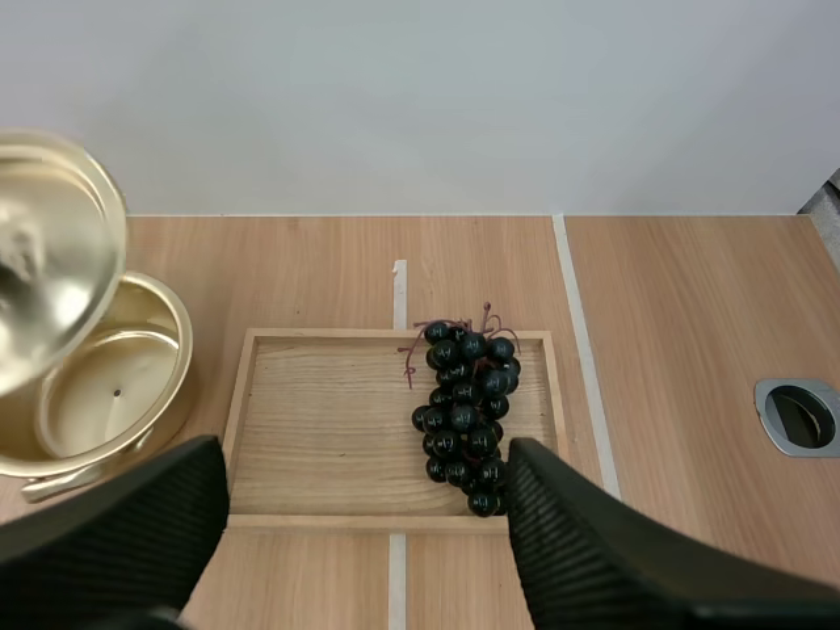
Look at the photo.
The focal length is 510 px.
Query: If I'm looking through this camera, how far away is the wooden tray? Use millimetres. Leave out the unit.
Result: 403
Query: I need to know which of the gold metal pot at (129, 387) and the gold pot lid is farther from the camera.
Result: gold metal pot
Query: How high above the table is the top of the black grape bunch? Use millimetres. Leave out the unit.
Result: 62
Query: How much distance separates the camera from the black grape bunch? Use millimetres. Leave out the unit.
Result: 394
